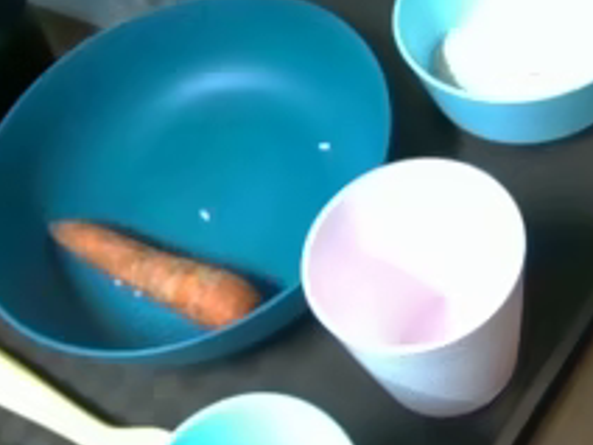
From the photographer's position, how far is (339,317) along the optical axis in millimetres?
311

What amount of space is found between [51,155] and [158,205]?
0.196ft

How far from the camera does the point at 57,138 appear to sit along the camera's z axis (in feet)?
1.56

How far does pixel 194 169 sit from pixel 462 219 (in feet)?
0.60

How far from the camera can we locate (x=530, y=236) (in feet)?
1.29

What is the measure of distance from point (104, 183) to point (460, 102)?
7.39 inches

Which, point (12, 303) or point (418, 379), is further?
point (12, 303)

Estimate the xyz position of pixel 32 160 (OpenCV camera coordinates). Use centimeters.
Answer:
(-12.8, -2.9, 46.7)

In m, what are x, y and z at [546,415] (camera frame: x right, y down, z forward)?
(0.099, 0.076, 0.346)

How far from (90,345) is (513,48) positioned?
0.24 m

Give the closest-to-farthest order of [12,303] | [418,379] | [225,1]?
[418,379]
[12,303]
[225,1]

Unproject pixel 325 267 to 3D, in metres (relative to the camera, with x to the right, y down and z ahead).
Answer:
(0.011, 0.016, 0.319)

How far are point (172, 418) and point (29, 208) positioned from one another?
5.28 inches

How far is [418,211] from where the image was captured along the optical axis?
0.33 m

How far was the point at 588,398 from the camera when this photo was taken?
34.4 cm

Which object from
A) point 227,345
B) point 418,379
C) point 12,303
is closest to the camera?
point 418,379

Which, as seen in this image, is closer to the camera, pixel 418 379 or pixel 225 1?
pixel 418 379

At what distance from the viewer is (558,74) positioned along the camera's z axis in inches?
17.03

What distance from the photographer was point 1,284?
425mm

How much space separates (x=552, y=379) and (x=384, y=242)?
0.09 m

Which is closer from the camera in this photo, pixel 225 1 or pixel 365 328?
pixel 365 328

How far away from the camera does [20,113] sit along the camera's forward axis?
466 mm

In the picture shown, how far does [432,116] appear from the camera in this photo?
17.69 inches
